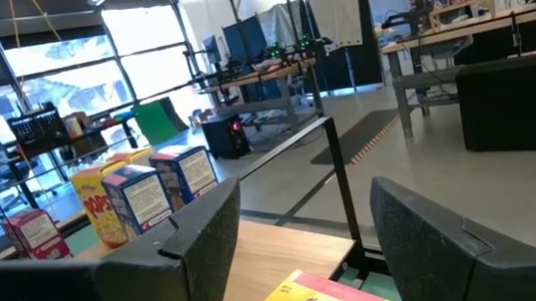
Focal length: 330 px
To aim the arm at the blue cereal box at (143, 207), jog it 16.4 cm to the left and 13.5 cm down.
Measured at the fingertips, my distance to the yellow box at (88, 177) is 42.6 cm.
Counting only the direction the gripper points, the blue cereal box at (143, 207) is ahead of the jaw tips by 20.9 cm.
